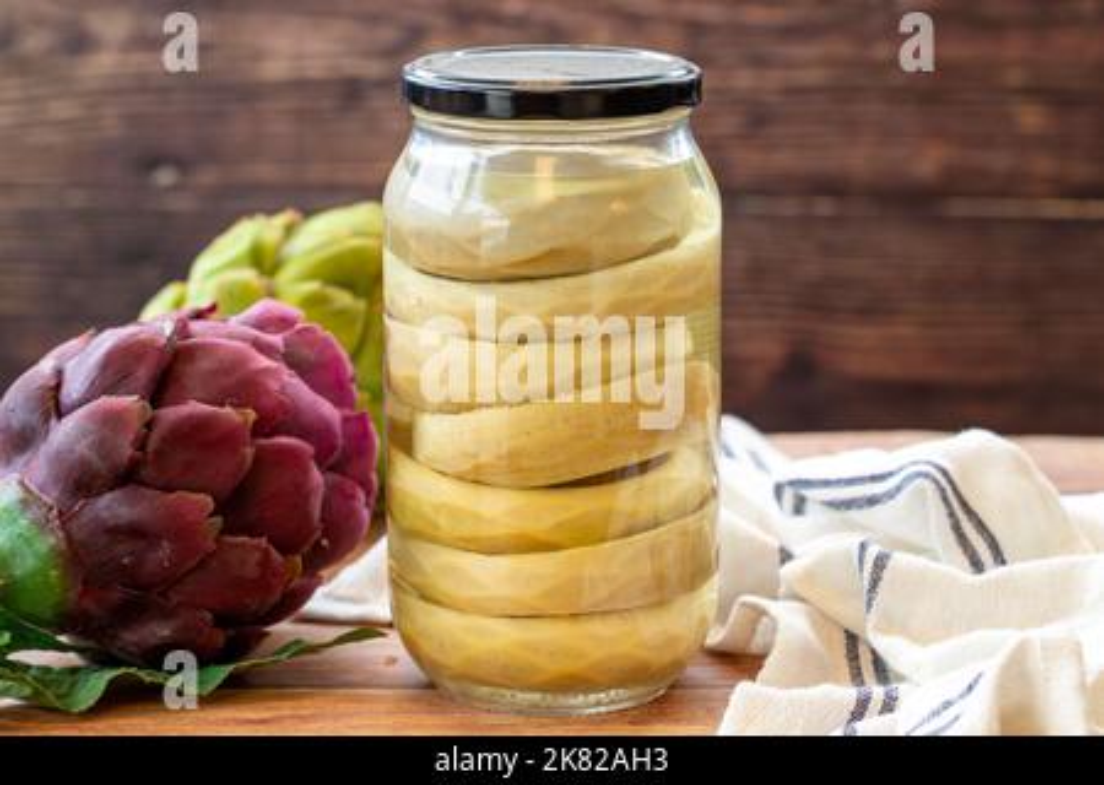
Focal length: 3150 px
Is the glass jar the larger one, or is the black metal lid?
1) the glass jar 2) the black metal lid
1)
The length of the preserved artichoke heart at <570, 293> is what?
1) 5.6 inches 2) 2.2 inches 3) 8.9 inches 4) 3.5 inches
4)
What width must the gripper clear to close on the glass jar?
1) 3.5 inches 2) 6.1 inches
1)
